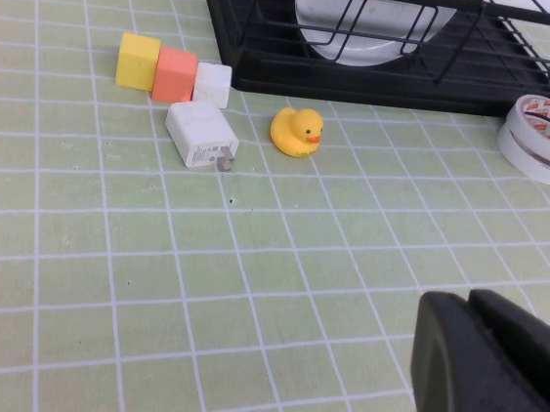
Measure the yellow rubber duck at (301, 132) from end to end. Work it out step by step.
Physical span ≈ 4.7 cm
Edge pixels: (270, 130), (320, 134)
Span in the image = √((320 − 270)² + (134 − 130)²) = 50 px
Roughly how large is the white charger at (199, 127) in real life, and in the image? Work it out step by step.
Physical span ≈ 6.0 cm
Edge pixels: (187, 101), (217, 163)
Span in the image = √((217 − 187)² + (163 − 101)²) = 69 px
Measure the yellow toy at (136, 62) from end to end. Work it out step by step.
Physical span ≈ 4.7 cm
Edge pixels: (132, 87), (142, 36)
Span in the image = √((142 − 132)² + (87 − 36)²) = 52 px
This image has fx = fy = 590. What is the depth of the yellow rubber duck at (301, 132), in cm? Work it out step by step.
Depth = focal length × physical span / span in the image = 590 × 4.7 / 50 = 55.5 cm
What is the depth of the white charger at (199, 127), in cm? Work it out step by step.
Depth = focal length × physical span / span in the image = 590 × 6.0 / 69 = 51.3 cm
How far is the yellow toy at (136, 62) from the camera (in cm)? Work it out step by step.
Depth = focal length × physical span / span in the image = 590 × 4.7 / 52 = 53.3 cm
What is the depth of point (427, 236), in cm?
51.2
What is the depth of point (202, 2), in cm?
68.0
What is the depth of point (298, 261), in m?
0.456
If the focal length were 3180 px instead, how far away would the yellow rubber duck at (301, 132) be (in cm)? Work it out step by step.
Depth = focal length × physical span / span in the image = 3180 × 4.7 / 50 = 298.9 cm
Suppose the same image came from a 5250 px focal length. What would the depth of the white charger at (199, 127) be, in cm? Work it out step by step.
Depth = focal length × physical span / span in the image = 5250 × 6.0 / 69 = 456.5 cm
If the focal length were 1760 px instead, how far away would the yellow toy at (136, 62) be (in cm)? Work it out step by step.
Depth = focal length × physical span / span in the image = 1760 × 4.7 / 52 = 159.1 cm
